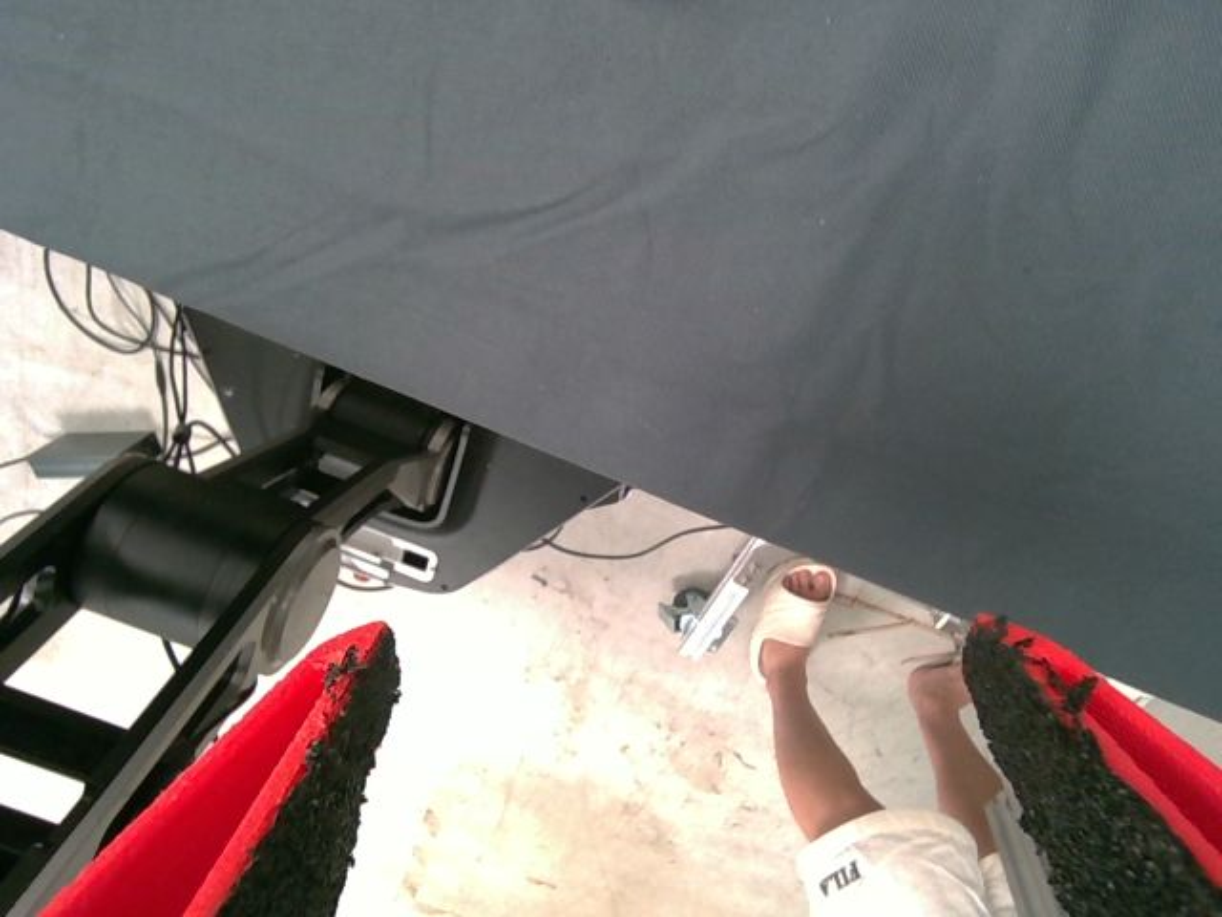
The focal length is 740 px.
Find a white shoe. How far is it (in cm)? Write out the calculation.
Location: (795, 619)
Edge pixels: (762, 610), (815, 632)
Size in the image = sqrt((815 - 762)^2 + (632 - 610)^2) = 57 px
Physical size ≈ 9.8 cm
Distance = focal length * physical size / size in the image = 740 * 9.8 / 57 = 127.2 cm
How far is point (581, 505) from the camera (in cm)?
103.0
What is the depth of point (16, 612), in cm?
50.2
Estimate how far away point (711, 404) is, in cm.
27.9
